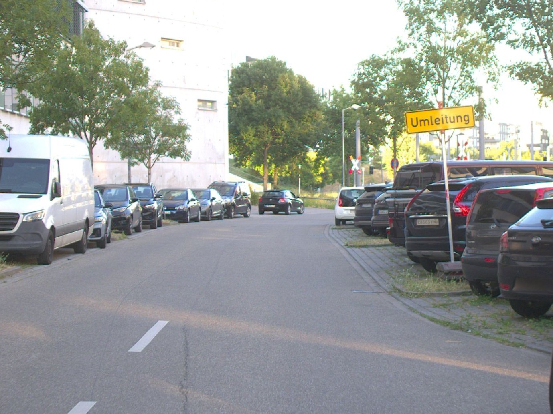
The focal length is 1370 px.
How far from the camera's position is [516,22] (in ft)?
71.0

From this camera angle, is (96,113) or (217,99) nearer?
(96,113)

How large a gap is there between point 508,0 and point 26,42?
25.6ft

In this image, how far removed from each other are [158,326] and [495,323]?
379 cm

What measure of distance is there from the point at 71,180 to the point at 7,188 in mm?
1696

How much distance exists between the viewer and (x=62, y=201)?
86.7ft

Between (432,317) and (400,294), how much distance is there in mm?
3584

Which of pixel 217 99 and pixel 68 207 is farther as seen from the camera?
pixel 217 99

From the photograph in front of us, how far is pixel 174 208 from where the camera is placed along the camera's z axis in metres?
56.8

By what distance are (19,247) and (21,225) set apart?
41 centimetres

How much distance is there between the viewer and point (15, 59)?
21.7m

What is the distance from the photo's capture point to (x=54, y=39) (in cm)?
2314

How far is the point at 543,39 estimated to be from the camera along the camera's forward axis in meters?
21.7

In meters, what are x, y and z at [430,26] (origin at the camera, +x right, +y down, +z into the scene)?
(4.02, -4.69, 35.86)

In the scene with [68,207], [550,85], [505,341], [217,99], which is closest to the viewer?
[505,341]

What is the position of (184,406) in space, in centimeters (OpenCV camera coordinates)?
(-64, 138, 956)

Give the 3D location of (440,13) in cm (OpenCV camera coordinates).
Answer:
(429, -504, 3603)

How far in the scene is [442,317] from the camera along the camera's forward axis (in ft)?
54.4

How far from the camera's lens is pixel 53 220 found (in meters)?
25.8

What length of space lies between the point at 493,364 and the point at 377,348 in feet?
4.78

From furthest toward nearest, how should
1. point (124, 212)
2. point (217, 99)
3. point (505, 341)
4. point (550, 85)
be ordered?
point (217, 99) → point (124, 212) → point (550, 85) → point (505, 341)

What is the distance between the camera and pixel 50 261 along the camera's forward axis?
2712cm
